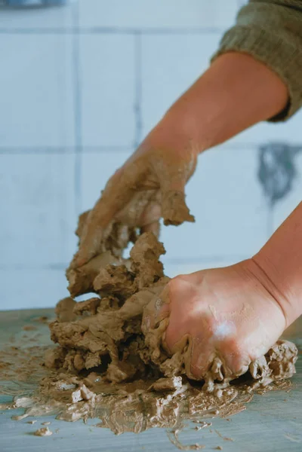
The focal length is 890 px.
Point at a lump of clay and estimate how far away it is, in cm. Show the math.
Position in the image: (122, 325)
Edge pixels: (70, 291), (285, 377)
Apparent size = sqrt((285 - 70)^2 + (377 - 291)^2) = 232 px
Actual size: about 30.0 cm
Depth = focal length * actual size / apparent size = 890 * 30.0 / 232 = 115.1 cm
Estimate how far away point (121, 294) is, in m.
1.21
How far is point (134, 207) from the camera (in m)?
1.37
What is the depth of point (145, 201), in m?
1.37
